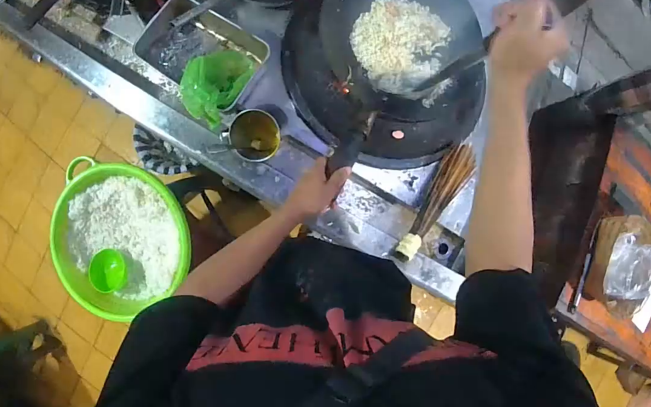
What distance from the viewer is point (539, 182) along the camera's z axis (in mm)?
1055

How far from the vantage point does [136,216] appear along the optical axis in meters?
0.790

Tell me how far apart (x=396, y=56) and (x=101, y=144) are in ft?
3.834

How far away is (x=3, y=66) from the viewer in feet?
3.866

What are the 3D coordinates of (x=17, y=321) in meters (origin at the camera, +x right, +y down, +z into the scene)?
(-1.337, 0.569, 1.166)

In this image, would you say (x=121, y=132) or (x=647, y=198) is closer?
(x=647, y=198)

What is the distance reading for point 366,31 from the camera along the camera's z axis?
2.407ft

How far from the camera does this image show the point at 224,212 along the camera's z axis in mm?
1391

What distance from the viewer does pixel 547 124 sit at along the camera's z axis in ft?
3.396

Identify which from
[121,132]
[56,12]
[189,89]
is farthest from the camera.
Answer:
[121,132]

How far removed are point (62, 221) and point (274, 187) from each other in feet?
1.693

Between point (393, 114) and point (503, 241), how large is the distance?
0.408 metres

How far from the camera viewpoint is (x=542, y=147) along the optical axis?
104.2 cm

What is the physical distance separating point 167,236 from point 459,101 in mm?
709

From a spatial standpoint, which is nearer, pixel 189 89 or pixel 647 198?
pixel 189 89

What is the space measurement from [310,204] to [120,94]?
47.6 centimetres

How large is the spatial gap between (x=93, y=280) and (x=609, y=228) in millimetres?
1219

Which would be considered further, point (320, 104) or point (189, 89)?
point (320, 104)

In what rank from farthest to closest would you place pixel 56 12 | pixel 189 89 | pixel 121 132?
pixel 121 132, pixel 56 12, pixel 189 89

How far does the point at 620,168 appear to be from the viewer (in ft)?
2.377

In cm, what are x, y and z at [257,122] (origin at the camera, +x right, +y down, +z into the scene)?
(-13.8, -16.4, 74.2)

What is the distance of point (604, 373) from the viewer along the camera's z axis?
1554 millimetres

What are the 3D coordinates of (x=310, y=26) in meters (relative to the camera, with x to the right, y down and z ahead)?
(-0.029, -0.351, 0.686)
